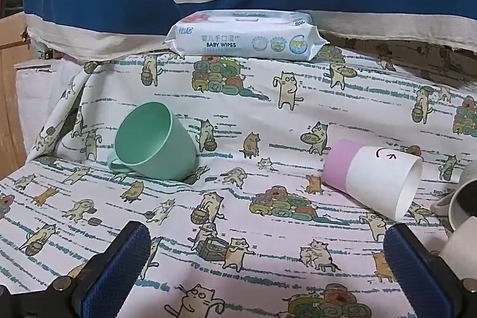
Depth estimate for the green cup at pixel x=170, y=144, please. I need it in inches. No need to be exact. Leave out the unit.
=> 12
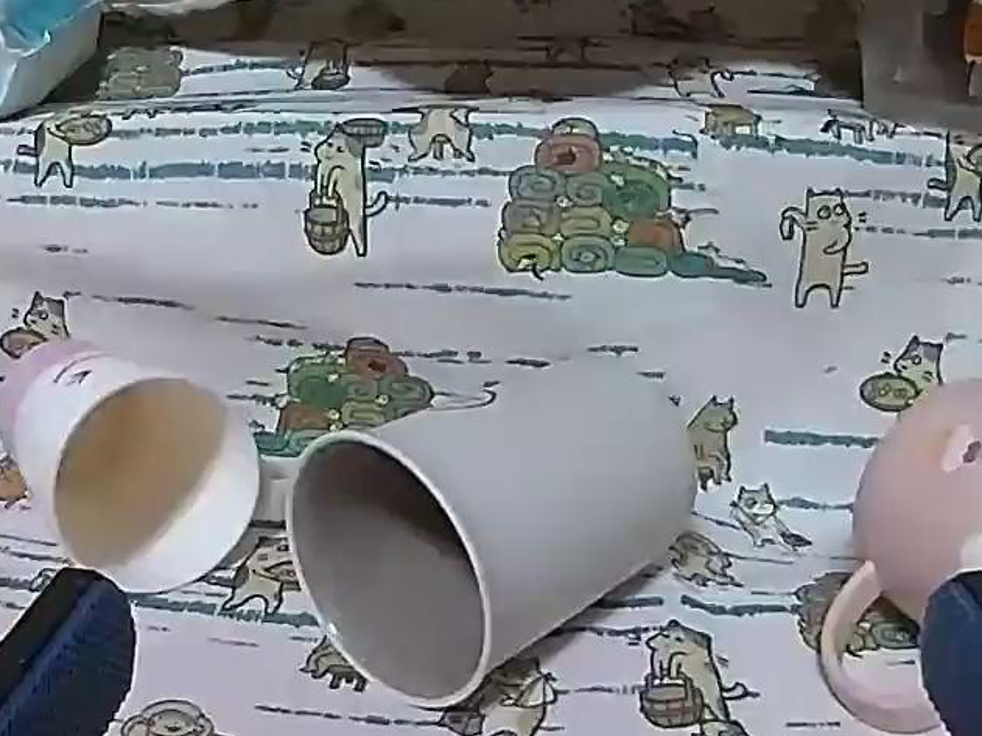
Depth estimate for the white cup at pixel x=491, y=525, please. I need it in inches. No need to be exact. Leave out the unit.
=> 9
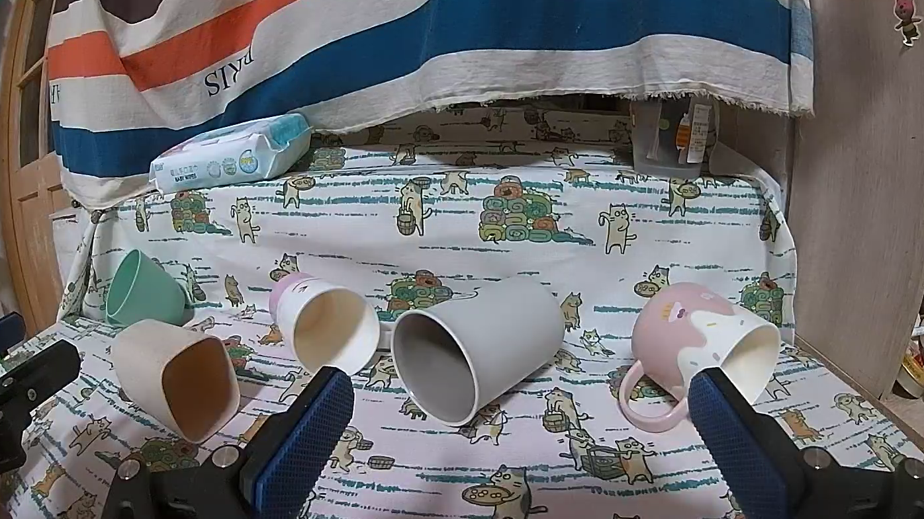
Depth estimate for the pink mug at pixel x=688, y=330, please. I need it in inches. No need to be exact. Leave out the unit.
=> 10
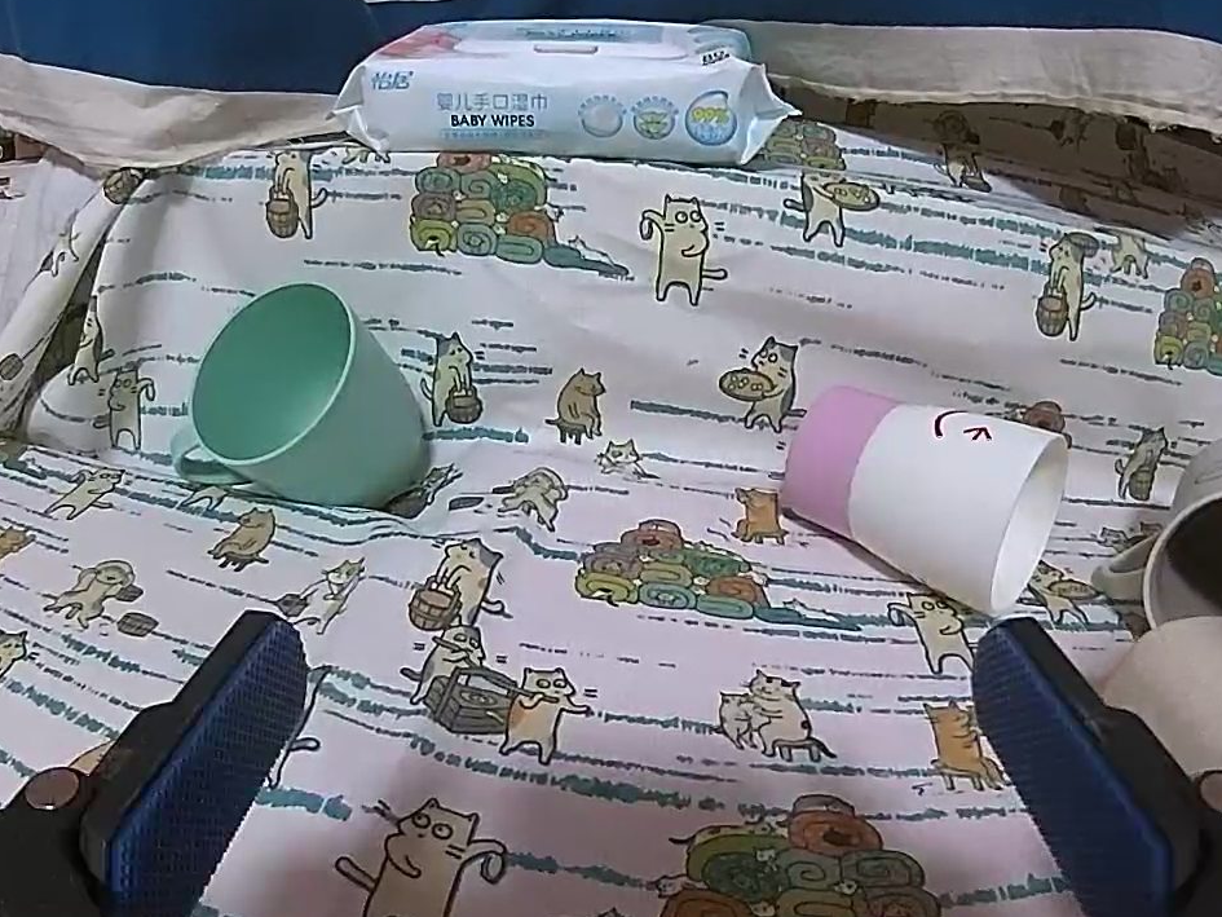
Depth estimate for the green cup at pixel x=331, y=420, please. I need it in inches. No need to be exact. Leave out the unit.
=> 12
